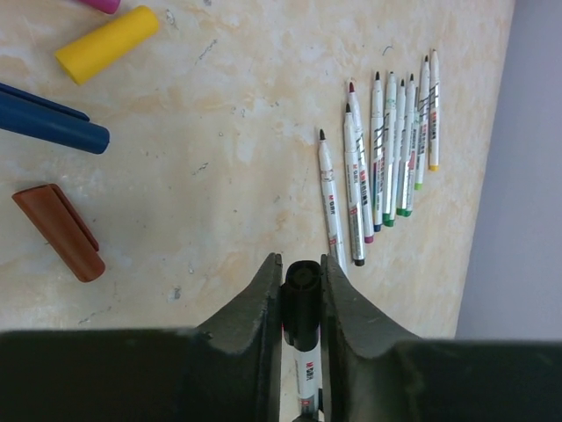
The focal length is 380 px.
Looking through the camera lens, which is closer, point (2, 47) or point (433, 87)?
point (2, 47)

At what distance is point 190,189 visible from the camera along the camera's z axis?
0.190 m

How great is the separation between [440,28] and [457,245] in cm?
32.1

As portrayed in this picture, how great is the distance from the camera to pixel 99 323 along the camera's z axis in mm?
166

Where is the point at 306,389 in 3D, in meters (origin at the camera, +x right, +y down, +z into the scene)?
(0.012, 0.081, 0.170)

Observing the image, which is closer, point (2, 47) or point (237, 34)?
point (2, 47)

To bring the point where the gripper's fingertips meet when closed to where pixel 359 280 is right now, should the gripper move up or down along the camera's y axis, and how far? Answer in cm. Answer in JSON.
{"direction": "down", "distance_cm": 4.4}

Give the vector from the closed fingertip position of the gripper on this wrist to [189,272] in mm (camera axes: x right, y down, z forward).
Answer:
(-55, 12, 49)

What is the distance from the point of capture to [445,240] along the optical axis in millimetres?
518

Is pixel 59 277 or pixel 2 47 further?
pixel 59 277

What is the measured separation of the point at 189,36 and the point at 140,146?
0.185 ft

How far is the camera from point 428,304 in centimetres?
50.6

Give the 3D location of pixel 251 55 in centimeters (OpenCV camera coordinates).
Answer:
(-1.6, -8.4, 20.6)

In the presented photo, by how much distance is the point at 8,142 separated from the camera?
0.132 meters

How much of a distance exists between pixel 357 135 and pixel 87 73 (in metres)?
0.196

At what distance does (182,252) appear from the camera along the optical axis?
0.192m

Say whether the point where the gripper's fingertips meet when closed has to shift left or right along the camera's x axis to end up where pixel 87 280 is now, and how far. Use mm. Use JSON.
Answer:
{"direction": "left", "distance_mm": 83}

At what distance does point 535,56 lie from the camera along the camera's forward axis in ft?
2.156

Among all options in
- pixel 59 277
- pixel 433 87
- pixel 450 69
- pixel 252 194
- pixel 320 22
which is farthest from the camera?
pixel 450 69

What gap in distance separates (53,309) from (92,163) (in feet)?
0.193

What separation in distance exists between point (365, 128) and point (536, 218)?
1.640ft

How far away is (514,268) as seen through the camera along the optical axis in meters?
0.648

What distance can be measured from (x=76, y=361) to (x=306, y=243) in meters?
0.241

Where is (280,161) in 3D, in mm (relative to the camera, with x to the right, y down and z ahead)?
(0, -31, 237)

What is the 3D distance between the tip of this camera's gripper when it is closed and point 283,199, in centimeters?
9.9

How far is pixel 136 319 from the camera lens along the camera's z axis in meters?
0.179

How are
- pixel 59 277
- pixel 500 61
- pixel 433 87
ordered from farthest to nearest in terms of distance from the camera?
pixel 500 61, pixel 433 87, pixel 59 277
